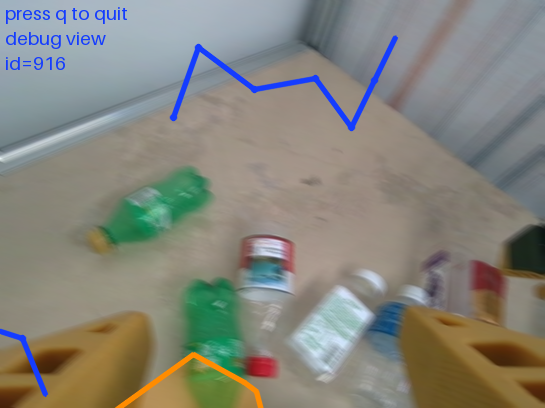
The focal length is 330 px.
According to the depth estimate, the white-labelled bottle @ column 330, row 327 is 0.386 m from the camera.
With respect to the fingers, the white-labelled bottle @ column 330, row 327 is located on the right.
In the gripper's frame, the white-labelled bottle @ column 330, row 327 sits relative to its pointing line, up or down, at 0.230 m down.
